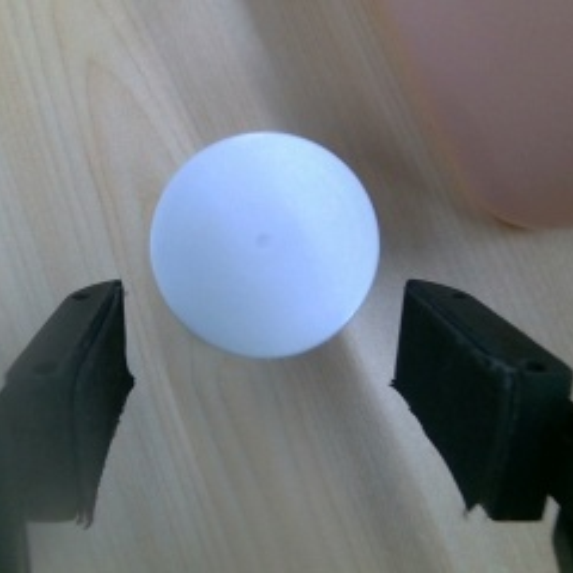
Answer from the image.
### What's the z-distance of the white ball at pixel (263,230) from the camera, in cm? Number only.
9.0

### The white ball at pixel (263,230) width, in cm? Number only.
3.9

